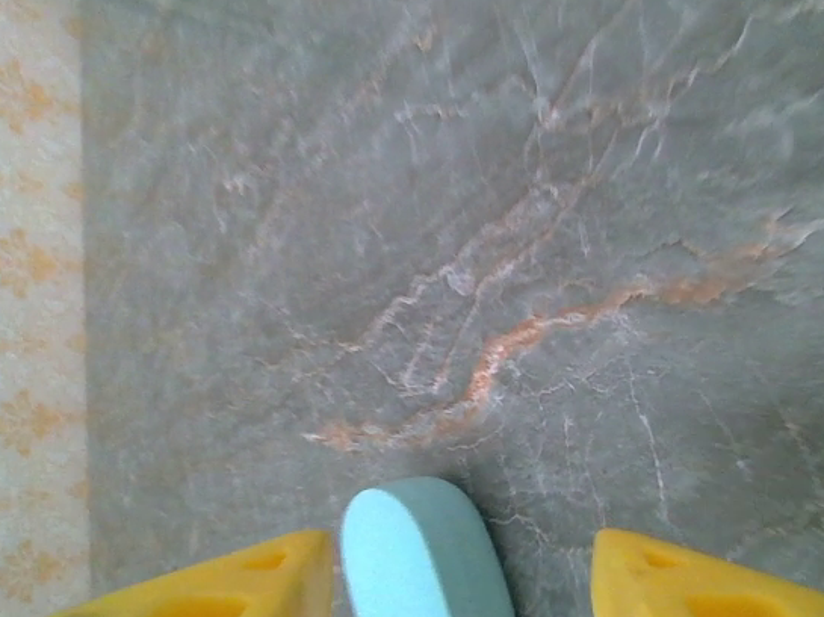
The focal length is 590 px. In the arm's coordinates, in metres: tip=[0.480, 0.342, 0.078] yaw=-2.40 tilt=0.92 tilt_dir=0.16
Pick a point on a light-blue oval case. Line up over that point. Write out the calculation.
Light-blue oval case: at (422, 573)
Spot straight below the gripper: (631, 500)
Gap right in the image ≈ -0.040 m
Gap up in the image ≈ -0.020 m
Image right, in the arm's axes = (cos(yaw), sin(yaw)) = (cos(-2.40), sin(-2.40)) = (-0.737, -0.675)
Image up, in the arm's axes = (-sin(yaw), cos(yaw)) = (0.675, -0.737)
Move = gap right × image right + gap up × image up = -0.040 × (-0.737, -0.675) + (-0.020) × (0.675, -0.737) = (0.016, 0.042) m
New position = tip + move = (0.480, 0.342) + (0.016, 0.042) = (0.496, 0.384) m
Distance to move = √(0.016² + 0.042²) = 0.045 m
Lined up to begin with (within 0.02 m)? 0.045 ≥ 0.02, so no
